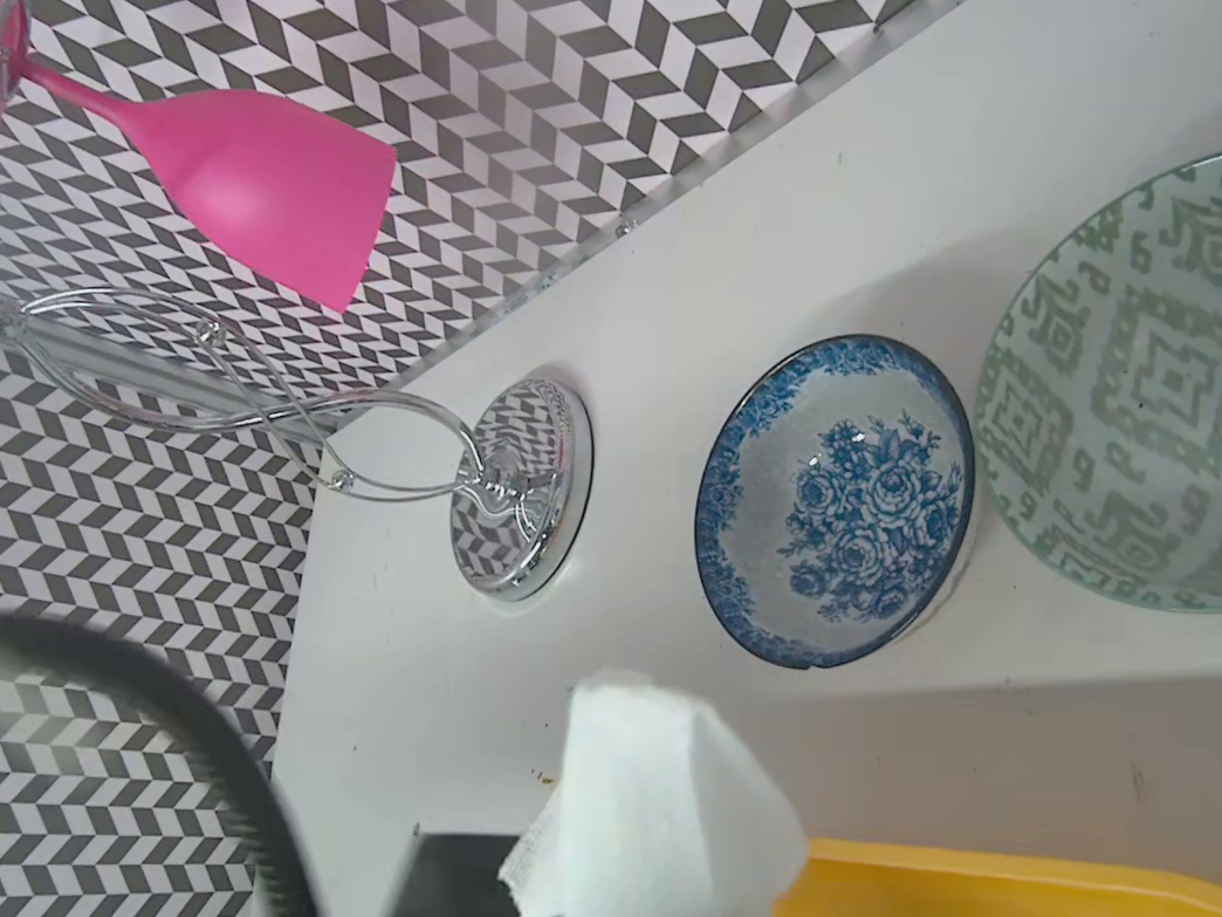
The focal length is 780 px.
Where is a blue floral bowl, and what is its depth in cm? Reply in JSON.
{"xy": [836, 486], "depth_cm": 33.0}
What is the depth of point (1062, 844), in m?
0.249
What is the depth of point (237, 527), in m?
0.865
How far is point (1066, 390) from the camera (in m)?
0.257
